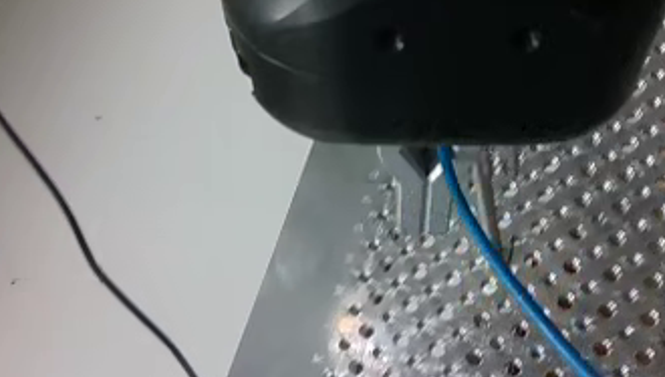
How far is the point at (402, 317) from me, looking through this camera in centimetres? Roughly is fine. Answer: 34
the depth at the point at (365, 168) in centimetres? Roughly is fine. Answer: 38
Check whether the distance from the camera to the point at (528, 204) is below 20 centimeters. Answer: No
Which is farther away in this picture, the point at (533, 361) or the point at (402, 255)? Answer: point at (402, 255)
